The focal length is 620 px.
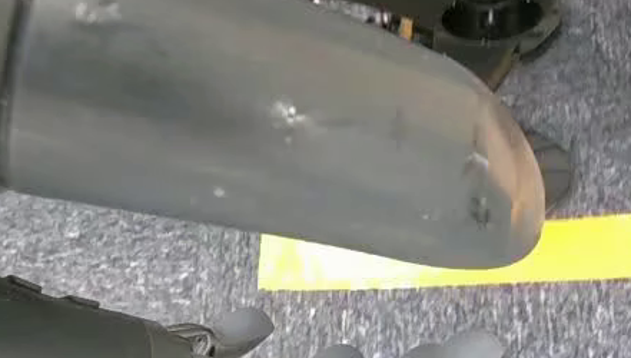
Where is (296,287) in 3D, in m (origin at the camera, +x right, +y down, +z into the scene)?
(-0.024, 0.146, 0.829)

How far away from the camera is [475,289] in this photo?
2.331 feet

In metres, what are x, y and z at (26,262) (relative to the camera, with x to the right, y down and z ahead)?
(-0.522, 0.152, 1.126)

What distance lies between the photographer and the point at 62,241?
1091mm

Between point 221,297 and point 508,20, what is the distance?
26.01 inches

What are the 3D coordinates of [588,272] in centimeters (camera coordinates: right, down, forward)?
(29.9, 10.3, 65.9)

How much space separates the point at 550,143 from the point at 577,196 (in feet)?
0.23

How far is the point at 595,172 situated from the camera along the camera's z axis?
68.8 centimetres

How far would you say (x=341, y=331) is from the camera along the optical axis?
0.78m

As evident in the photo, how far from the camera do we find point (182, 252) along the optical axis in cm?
95.4

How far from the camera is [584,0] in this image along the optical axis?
0.76 metres

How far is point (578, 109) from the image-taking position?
72.0 cm

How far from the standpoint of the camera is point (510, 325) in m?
0.68

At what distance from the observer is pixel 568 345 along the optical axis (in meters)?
0.65
